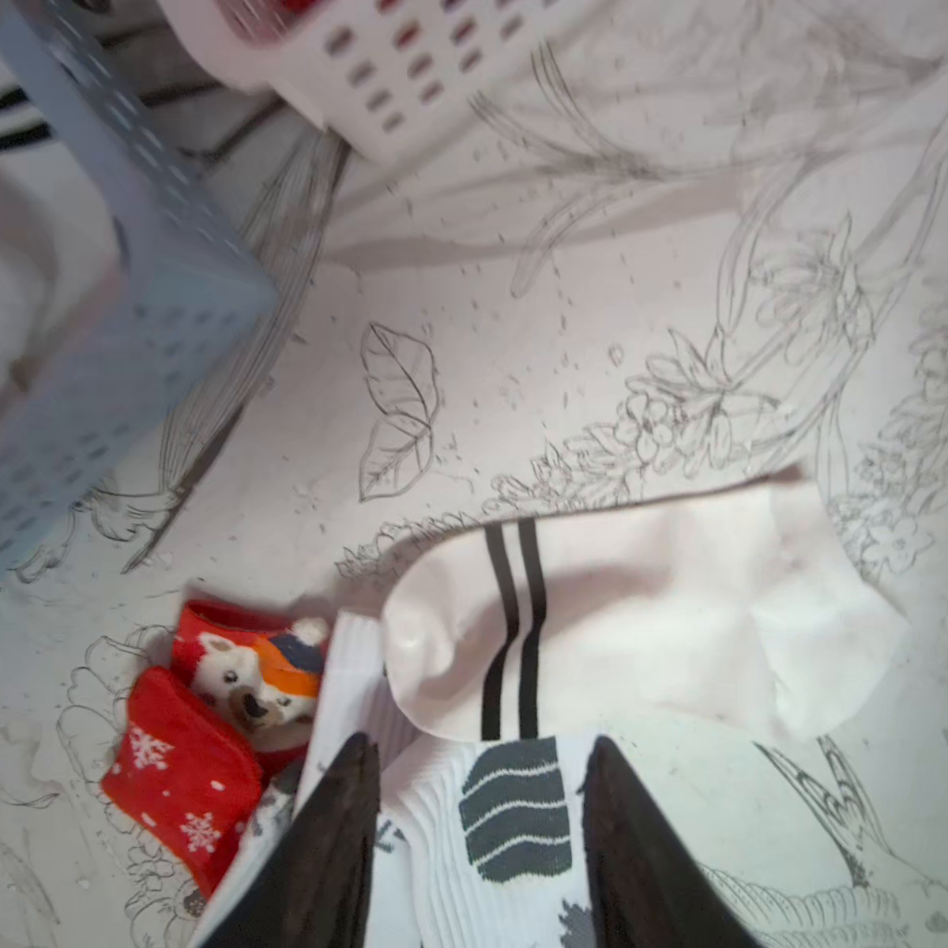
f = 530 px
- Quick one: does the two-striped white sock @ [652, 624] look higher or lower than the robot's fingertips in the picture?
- Higher.
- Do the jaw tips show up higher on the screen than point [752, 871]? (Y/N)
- Y.
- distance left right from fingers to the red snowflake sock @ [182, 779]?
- Left by 123 mm.
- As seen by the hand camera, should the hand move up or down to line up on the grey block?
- Down.
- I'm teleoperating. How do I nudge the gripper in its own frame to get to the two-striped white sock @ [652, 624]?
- Right by 66 mm, down by 58 mm, forward by 96 mm.
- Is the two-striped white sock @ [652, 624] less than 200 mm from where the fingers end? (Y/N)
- Y.
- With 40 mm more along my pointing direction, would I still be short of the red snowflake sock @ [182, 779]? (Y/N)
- Y.
